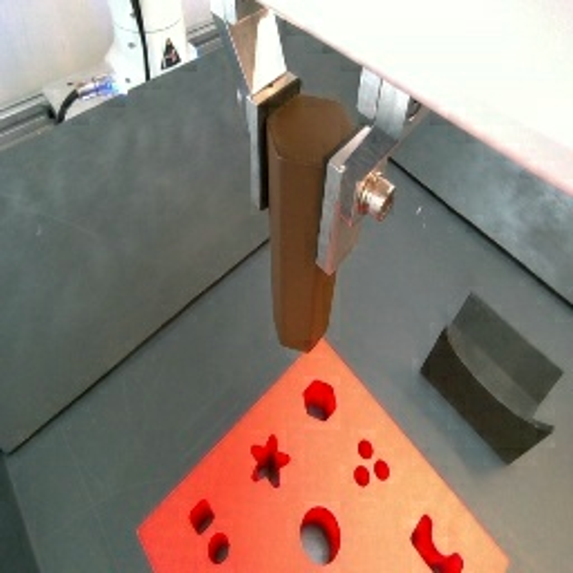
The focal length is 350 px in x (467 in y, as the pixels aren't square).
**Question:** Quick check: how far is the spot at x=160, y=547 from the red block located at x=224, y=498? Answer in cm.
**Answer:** Close to 6.0 centimetres.

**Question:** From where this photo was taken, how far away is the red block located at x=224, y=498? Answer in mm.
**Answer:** Its depth is about 316 millimetres.

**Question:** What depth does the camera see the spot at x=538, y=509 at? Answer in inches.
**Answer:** I'd estimate 14.5 inches.

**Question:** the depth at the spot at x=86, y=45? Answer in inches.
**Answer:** Its depth is about 25.6 inches.

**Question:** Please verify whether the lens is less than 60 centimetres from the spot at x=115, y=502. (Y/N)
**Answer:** Y

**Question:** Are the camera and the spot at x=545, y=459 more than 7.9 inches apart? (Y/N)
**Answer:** Y

